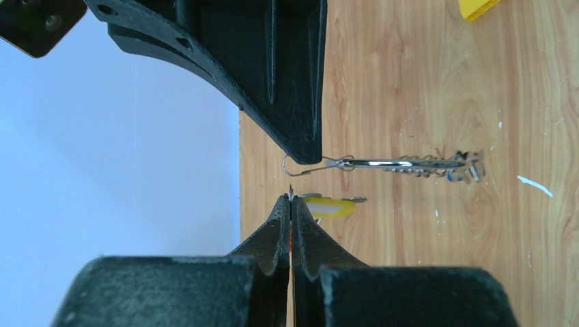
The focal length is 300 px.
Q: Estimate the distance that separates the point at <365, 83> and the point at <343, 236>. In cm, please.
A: ~24.9 cm
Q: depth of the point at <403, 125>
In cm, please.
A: ~40.8 cm
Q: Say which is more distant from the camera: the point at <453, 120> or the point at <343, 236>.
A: the point at <343, 236>
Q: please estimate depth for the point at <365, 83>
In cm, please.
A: ~45.8 cm
